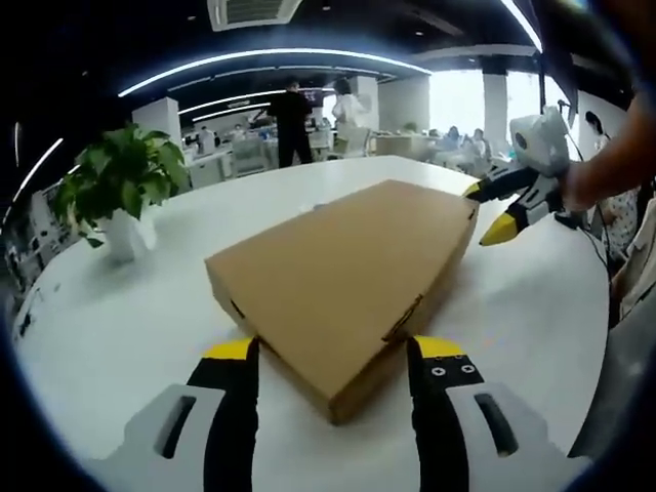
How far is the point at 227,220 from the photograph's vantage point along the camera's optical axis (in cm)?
46.9

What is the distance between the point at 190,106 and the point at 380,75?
5568 millimetres

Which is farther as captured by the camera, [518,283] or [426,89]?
[426,89]

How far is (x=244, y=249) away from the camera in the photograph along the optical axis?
166 millimetres

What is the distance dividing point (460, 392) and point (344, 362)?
51 mm

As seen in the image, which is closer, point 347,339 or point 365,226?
point 347,339

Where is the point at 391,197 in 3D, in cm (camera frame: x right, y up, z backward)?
(6.8, 5.8, -25.9)

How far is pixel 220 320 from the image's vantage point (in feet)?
0.72

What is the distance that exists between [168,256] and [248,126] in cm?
644.8

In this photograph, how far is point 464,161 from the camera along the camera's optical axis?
3.08 meters

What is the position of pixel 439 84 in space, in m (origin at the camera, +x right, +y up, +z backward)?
(2.522, 3.899, -3.767)

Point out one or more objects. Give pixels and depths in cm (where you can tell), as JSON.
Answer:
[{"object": "shoe box", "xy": [343, 282], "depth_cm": 13.3}, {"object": "white table", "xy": [123, 328]}]

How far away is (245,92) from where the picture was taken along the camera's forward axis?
4.68 m

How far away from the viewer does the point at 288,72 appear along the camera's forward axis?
4074 mm

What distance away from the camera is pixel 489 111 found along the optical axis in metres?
3.07

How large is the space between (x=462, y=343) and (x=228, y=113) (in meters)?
7.05

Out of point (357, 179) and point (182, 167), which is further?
point (357, 179)

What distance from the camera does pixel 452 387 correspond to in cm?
5.7
